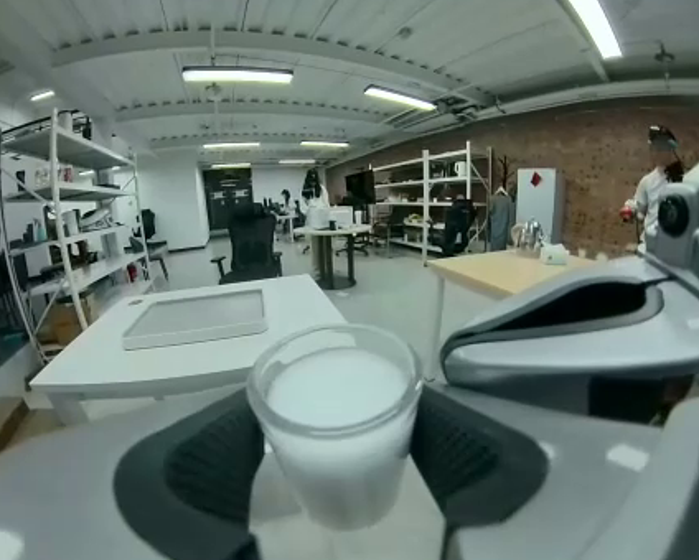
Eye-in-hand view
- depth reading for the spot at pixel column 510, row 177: 245 cm
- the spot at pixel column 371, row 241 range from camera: 408 cm
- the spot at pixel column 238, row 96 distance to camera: 230 cm
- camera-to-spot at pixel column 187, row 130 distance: 310 cm
